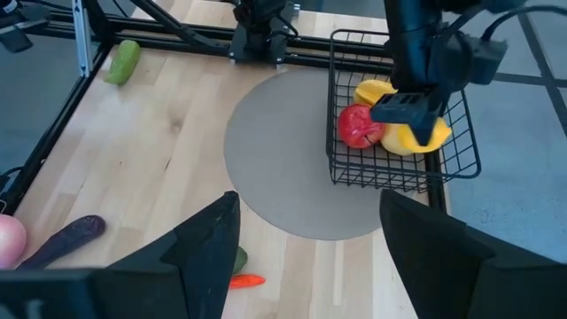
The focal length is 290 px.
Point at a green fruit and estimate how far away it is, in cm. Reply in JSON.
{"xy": [125, 61], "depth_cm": 60.9}
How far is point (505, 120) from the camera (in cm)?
159.6
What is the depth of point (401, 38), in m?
0.323
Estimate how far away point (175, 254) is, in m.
0.061
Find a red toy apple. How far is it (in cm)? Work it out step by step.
Position in the image: (361, 132)
Endpoints: (343, 110), (373, 143)
Apparent span = sqrt((373 - 343)**2 + (143 - 110)**2) = 45 px
Real span ~ 8.2 cm
Depth = focal length * real span / apparent span = 290 * 8.2 / 45 = 52.8 cm
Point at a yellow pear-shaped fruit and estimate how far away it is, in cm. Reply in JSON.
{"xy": [441, 129], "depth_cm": 38.9}
